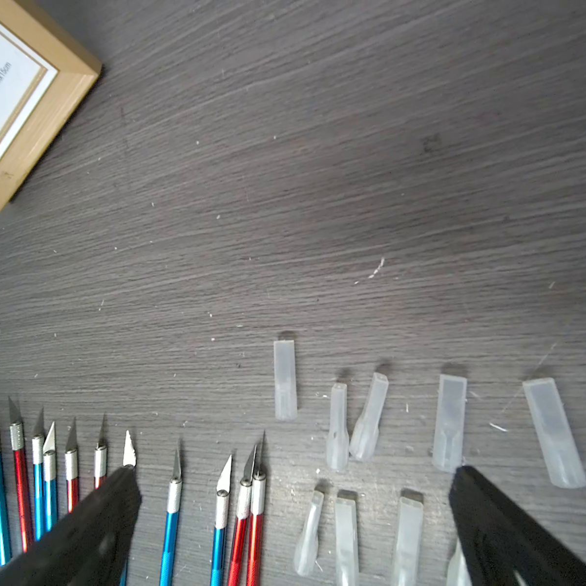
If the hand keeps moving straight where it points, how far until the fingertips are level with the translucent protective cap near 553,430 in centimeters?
4
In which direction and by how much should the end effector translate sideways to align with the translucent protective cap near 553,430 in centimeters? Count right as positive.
11
